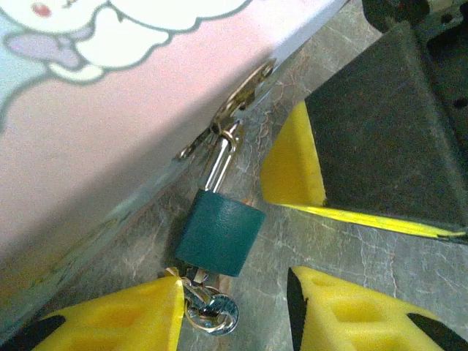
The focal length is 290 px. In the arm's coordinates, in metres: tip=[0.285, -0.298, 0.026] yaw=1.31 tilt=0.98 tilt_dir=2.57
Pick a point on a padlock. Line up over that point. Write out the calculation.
Padlock: at (219, 230)
Where the gripper would land: (226, 284)
Offset right in the image ≈ -0.006 m
Offset up in the image ≈ 0.016 m
Image right, in the arm's axes = (cos(yaw), sin(yaw)) = (cos(1.31), sin(1.31)) = (0.258, 0.966)
Image up, in the arm's axes = (-sin(yaw), cos(yaw)) = (-0.966, 0.258)
Move = offset right × image right + offset up × image up = -0.006 × (0.258, 0.966) + 0.016 × (-0.966, 0.258) = (-0.017, -0.002) m
Target = tip + move = (0.285, -0.298) + (-0.017, -0.002) = (0.268, -0.300) m
Length of the move = √((-0.017)² + (-0.002)²) = 0.017 m
Lined up to begin with (within 0.02 m)? 0.017 < 0.02, so yes
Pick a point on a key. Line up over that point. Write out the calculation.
Key: at (210, 311)
Where the gripper would land: (226, 284)
Offset right in the image ≈ -0.005 m
Offset up in the image ≈ -0.009 m
Image right, in the arm's axes = (cos(yaw), sin(yaw)) = (cos(1.31), sin(1.31)) = (0.258, 0.966)
Image up, in the arm's axes = (-sin(yaw), cos(yaw)) = (-0.966, 0.258)
Move = offset right × image right + offset up × image up = -0.005 × (0.258, 0.966) + (-0.009) × (-0.966, 0.258) = (0.007, -0.007) m
Target = tip + move = (0.285, -0.298) + (0.007, -0.007) = (0.292, -0.305) m
Length of the move = √(0.007² + (-0.007)²) = 0.010 m
Lined up to begin with (within 0.02 m)? 0.010 < 0.02, so yes
